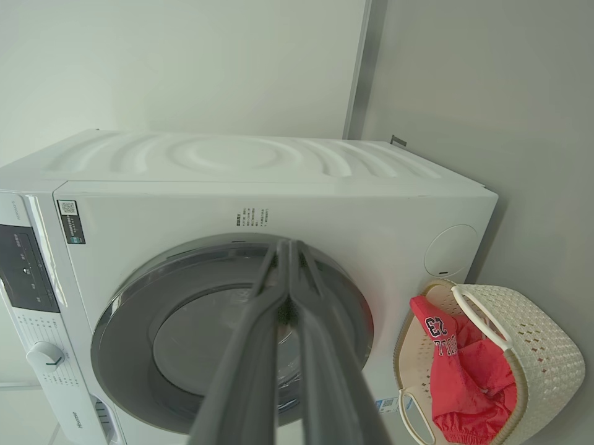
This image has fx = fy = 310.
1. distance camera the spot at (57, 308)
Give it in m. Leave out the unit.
0.352
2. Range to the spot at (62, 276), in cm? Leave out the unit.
33.0
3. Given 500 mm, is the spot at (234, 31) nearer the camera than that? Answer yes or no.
no
